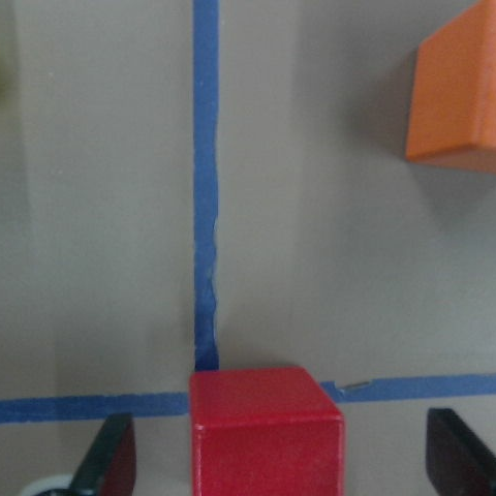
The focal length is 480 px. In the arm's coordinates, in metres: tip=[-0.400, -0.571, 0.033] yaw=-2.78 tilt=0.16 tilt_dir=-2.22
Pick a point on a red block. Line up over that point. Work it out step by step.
Red block: at (268, 428)
Where the gripper would land: (276, 421)
Gap right in the image ≈ -0.004 m
Gap up in the image ≈ 0.000 m
Image right, in the arm's axes = (cos(yaw), sin(yaw)) = (cos(-2.78), sin(-2.78)) = (-0.935, -0.354)
Image up, in the arm's axes = (-sin(yaw), cos(yaw)) = (0.354, -0.935)
Move = gap right × image right + gap up × image up = -0.004 × (-0.935, -0.354) + 0.000 × (0.354, -0.935) = (0.004, 0.001) m
Goal = tip + move = (-0.400, -0.571) + (0.004, 0.001) = (-0.396, -0.570) m
Distance to move = √(0.004² + 0.001²) = 0.004 m
Lined up before moving (within 0.02 m)? 0.004 < 0.02, so yes
